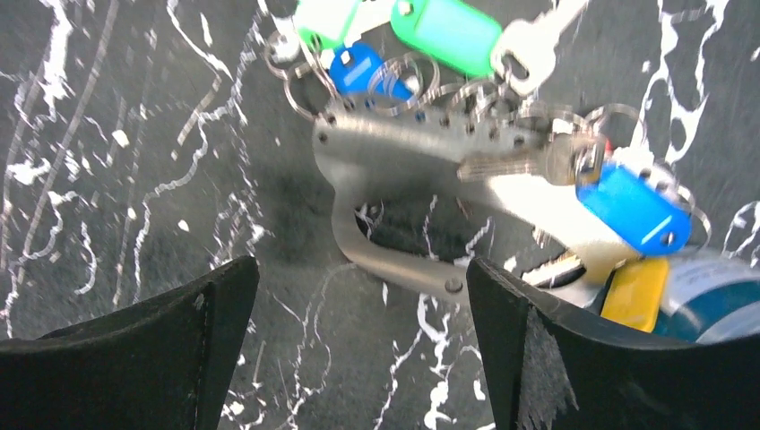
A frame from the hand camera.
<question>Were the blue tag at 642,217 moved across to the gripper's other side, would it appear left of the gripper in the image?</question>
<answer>yes</answer>
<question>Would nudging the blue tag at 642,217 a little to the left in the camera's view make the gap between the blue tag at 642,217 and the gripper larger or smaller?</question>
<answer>smaller</answer>
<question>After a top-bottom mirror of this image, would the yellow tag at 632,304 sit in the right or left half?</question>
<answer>right</answer>
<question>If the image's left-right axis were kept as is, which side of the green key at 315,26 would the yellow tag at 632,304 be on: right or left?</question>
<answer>right</answer>
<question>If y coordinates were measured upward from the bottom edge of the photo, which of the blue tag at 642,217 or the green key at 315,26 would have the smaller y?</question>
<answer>the blue tag</answer>
